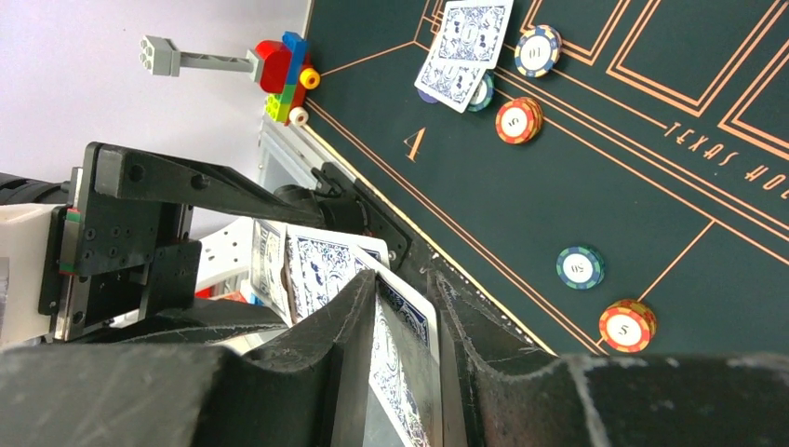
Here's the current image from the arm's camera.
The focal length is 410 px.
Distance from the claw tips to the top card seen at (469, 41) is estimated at 33.8 cm.
